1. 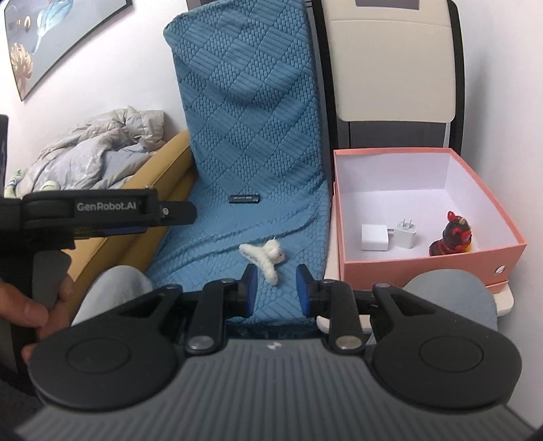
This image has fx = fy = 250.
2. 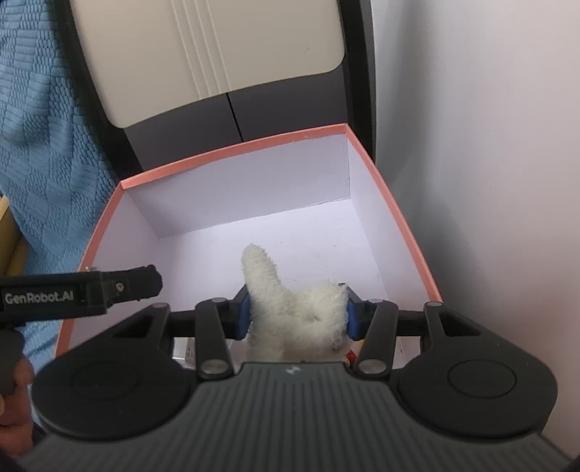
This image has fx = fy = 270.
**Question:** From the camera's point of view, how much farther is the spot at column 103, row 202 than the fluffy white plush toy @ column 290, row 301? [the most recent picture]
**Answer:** 0.226 m.

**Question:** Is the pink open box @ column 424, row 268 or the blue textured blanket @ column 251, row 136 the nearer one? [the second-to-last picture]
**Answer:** The pink open box.

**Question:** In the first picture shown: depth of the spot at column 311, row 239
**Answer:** 0.496 m.

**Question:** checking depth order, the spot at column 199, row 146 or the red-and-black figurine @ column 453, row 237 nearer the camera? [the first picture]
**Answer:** The red-and-black figurine @ column 453, row 237.

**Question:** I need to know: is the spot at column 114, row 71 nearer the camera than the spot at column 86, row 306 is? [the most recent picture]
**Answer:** No.

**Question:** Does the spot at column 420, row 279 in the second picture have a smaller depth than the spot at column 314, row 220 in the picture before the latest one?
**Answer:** Yes.

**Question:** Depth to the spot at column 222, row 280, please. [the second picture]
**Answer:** 0.302 m.

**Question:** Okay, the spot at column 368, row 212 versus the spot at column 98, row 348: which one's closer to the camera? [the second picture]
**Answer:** The spot at column 98, row 348.

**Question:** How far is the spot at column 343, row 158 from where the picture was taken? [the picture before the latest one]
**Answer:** 0.544 m.

